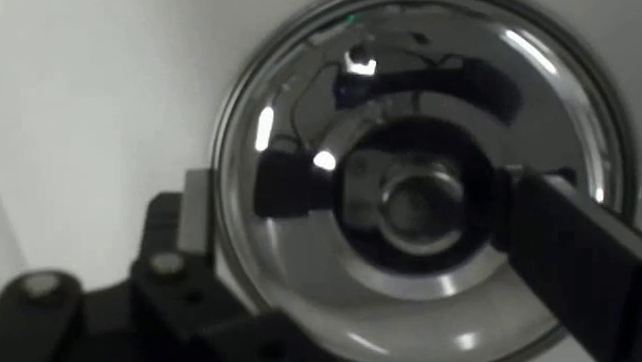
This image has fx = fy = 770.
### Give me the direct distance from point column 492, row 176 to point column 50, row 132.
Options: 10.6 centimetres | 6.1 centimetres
10.6 centimetres

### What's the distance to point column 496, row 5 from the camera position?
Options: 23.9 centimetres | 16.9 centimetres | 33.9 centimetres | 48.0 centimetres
16.9 centimetres

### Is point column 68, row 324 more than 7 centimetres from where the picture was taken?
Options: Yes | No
Yes

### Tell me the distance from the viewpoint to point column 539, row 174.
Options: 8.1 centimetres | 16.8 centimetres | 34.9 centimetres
16.8 centimetres

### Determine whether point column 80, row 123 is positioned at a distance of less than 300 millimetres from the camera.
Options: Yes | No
Yes

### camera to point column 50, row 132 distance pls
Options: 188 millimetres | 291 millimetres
188 millimetres

